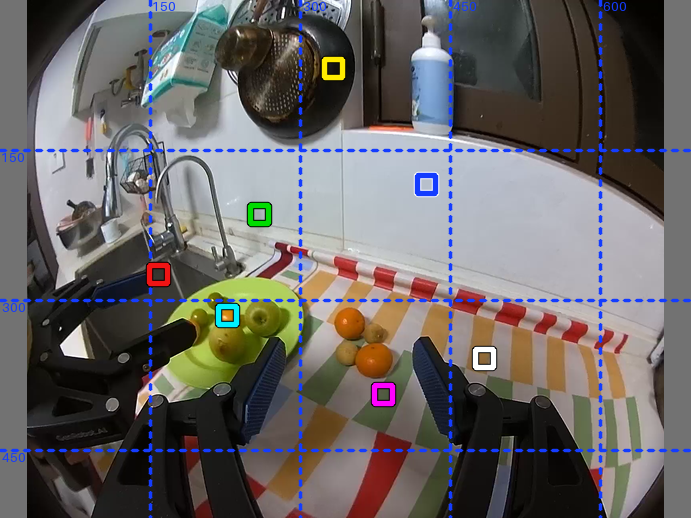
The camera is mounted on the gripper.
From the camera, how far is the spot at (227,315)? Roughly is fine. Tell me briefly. Depth: 31 centimeters.
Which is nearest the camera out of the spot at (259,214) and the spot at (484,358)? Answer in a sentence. The spot at (484,358) is nearer the lens.
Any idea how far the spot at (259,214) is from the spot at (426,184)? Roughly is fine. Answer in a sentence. My estimate is 35 centimeters.
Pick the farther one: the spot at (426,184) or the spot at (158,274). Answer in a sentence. The more distant is the spot at (158,274).
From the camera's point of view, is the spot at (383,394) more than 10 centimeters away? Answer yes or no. yes
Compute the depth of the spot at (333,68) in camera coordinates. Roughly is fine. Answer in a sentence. The camera is 25 centimeters from the spot at (333,68).
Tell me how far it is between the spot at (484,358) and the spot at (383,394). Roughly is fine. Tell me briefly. Somewhere around 15 centimeters.
